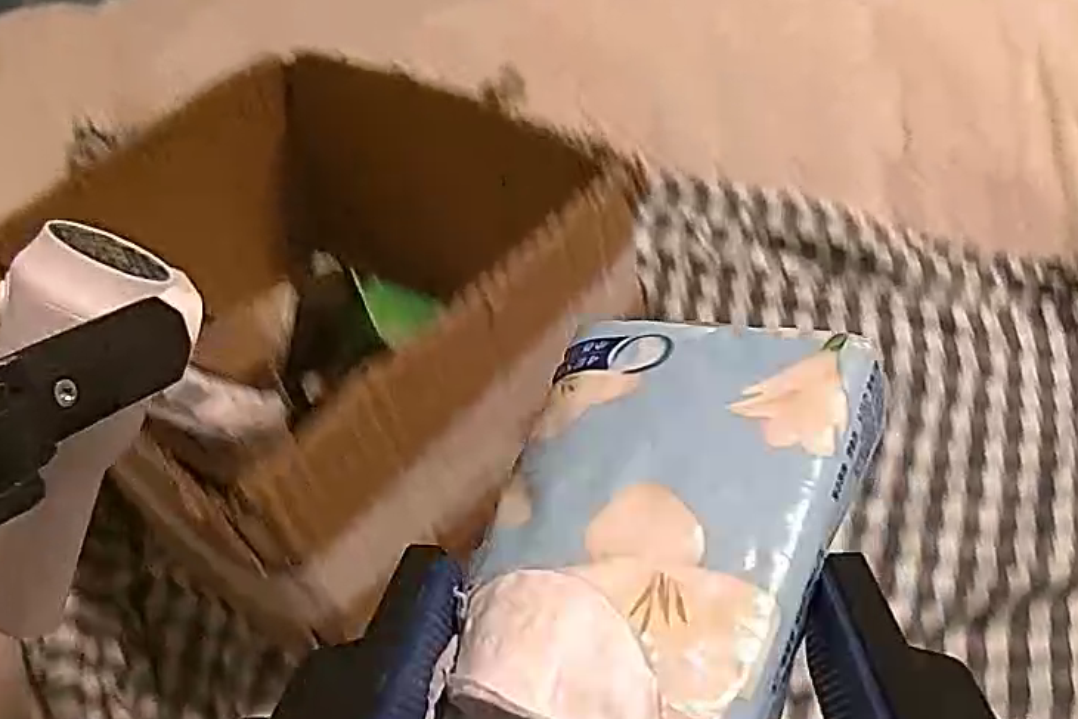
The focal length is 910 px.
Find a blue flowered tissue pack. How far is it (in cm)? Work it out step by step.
Location: (681, 487)
Edge pixels: (495, 516), (801, 620)
Apparent size = sqrt((801 - 495)^2 + (620 - 516)^2) = 323 px
Physical size ≈ 4.1 cm
Distance = focal length * physical size / apparent size = 910 * 4.1 / 323 = 11.6 cm
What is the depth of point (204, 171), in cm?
48.2
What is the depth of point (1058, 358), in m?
0.462
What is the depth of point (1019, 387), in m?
0.454
